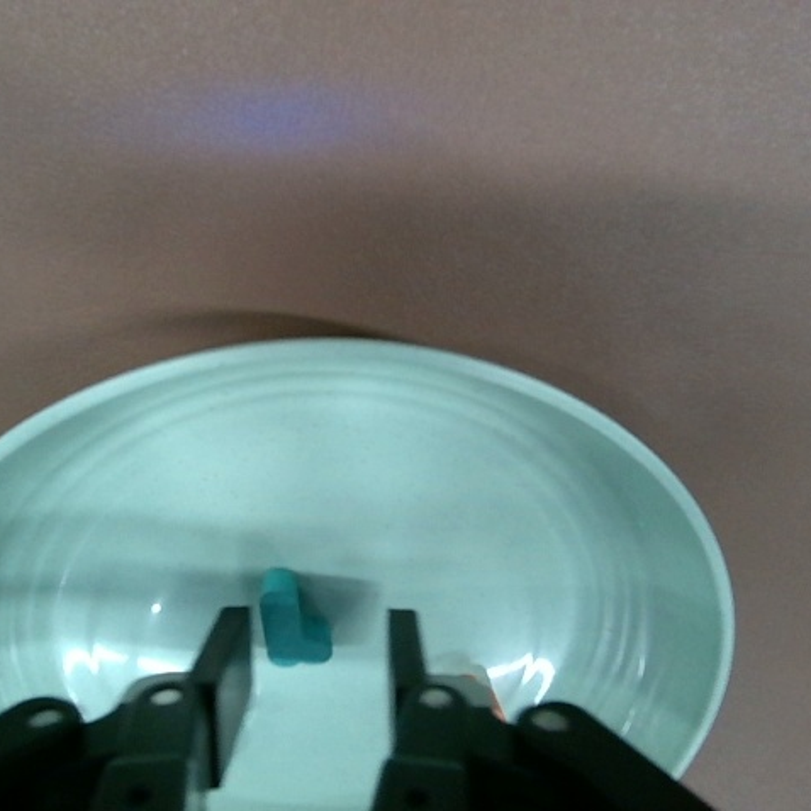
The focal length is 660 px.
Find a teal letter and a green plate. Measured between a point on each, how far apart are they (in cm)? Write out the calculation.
Teal letter: pixel (290, 620), depth ≈ 15.8 cm
Green plate: pixel (616, 508), depth ≈ 15.1 cm
Difference in the image plane ≈ 8.1 cm
Depth difference = 15.8 - 15.1 = 0.7 cm
Straight-line distance = sqrt(difference in the image plane^2 + depth difference^2) = sqrt(8.1^2 + 0.7^2) = 8.1 cm
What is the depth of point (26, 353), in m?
0.139
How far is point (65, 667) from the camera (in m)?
0.167
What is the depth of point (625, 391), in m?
0.155
